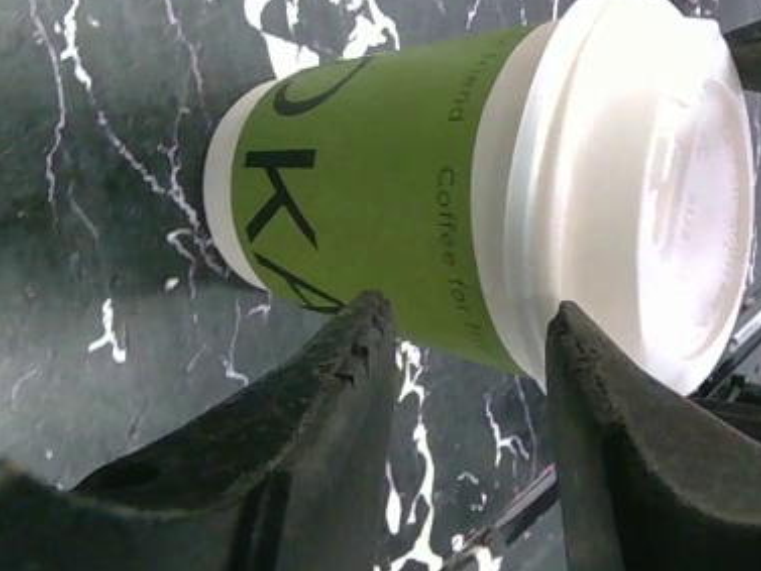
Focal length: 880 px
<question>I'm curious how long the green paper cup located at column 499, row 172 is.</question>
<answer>I'd say 0.132 metres.</answer>
